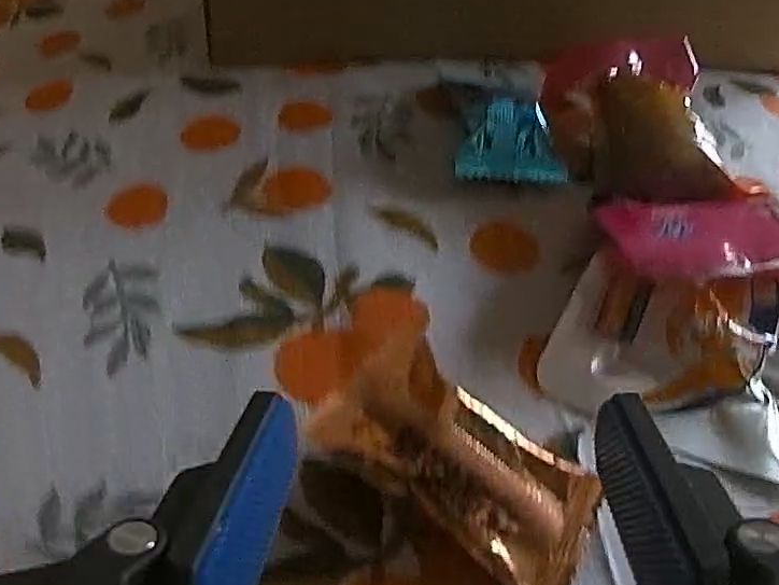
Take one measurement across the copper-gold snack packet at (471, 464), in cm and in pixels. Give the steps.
Real span ≈ 2.6 cm
Edges: (429, 520), (505, 420)
Apparent span = sqrt((505 - 429)^2 + (520 - 420)^2) = 126 px
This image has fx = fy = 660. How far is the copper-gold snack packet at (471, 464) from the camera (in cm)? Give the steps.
Distance from the camera = focal length * real span / apparent span = 660 * 2.6 / 126 = 13.6 cm
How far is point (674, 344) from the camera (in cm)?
16.6
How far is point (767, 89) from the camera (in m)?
0.288
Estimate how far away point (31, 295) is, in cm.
16.0
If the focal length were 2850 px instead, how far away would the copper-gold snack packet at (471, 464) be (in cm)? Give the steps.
Distance from the camera = focal length * real span / apparent span = 2850 * 2.6 / 126 = 58.8 cm
